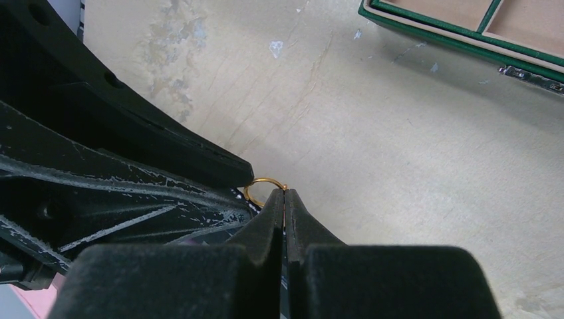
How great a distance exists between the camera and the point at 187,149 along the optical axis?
0.448 ft

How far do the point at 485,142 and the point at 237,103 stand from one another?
0.822ft

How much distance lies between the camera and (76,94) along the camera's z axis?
11.3cm

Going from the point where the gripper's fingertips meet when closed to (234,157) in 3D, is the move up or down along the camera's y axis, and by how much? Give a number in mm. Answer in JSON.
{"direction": "up", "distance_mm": 19}

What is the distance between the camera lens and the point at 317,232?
87 millimetres

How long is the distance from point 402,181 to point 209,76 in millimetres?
250

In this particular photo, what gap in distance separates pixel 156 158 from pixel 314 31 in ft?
0.66

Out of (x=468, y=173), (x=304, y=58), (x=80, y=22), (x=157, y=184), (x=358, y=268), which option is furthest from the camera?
(x=80, y=22)

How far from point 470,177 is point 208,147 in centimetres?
21.7

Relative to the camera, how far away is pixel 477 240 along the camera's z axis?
9.88 inches

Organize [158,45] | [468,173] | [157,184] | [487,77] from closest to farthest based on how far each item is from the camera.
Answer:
[157,184] < [487,77] < [468,173] < [158,45]

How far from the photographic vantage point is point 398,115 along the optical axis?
0.26 metres

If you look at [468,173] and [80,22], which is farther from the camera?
[80,22]

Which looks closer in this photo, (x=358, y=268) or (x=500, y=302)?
(x=358, y=268)

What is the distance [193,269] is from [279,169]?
304 mm

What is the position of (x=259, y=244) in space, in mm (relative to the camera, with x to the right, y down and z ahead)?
(-7, 22, 77)

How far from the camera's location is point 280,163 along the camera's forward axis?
0.33 meters

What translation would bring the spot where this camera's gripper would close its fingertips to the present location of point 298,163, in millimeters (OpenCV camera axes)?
(14, -16, 171)

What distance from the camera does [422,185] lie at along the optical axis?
262 millimetres

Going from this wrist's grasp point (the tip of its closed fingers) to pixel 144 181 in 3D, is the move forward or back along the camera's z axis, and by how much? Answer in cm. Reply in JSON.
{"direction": "back", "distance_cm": 3.9}

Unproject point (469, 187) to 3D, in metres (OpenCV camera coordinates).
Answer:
(0.155, 0.019, 0.243)

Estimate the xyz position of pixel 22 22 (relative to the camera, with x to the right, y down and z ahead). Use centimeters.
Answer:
(-9.1, -4.9, 9.8)

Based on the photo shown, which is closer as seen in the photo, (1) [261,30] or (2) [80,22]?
(1) [261,30]

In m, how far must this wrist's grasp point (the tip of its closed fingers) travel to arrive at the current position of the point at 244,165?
0.03

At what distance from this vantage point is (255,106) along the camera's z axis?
328mm

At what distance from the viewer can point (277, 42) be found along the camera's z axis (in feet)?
0.96

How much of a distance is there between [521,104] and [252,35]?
0.814 ft
